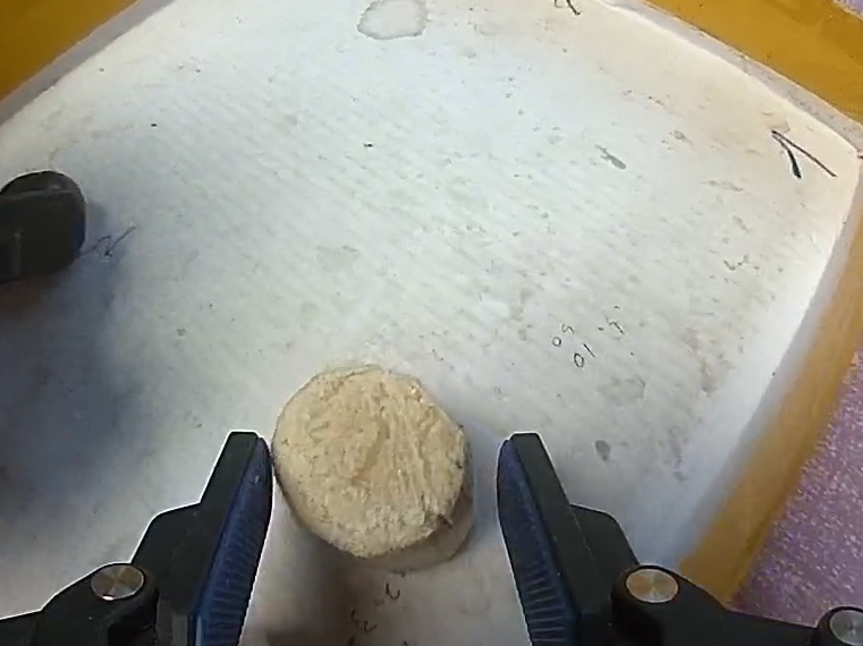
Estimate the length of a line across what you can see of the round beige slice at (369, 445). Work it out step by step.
Real span ≈ 3.6 cm
Endpoints: (365, 363), (377, 567)
Apparent span = √((377 − 365)² + (567 − 363)²) = 204 px
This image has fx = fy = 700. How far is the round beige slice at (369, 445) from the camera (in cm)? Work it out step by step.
Depth = focal length × real span / apparent span = 700 × 3.6 / 204 = 12.4 cm
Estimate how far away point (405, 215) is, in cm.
17.4
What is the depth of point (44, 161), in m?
0.191
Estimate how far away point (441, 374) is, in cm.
15.1
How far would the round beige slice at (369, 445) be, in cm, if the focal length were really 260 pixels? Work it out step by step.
Depth = focal length × real span / apparent span = 260 × 3.6 / 204 = 4.6 cm
